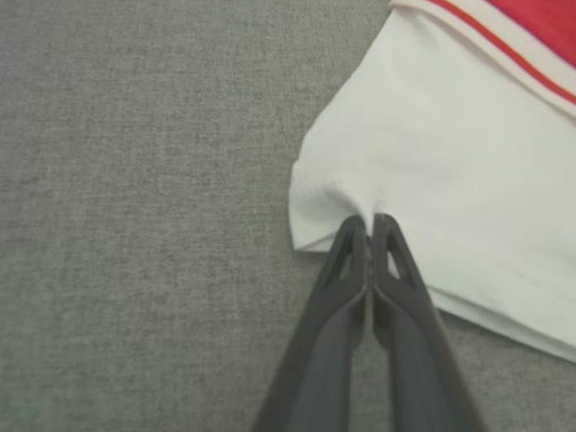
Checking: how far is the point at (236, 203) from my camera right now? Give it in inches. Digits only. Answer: 4.8
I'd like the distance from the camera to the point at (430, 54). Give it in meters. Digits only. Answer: 0.150
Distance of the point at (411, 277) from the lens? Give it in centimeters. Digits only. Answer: 8.0
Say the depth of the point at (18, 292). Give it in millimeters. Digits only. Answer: 112
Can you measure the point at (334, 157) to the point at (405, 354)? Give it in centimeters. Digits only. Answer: 7.0
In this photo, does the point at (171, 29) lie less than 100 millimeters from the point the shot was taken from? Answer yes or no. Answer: No
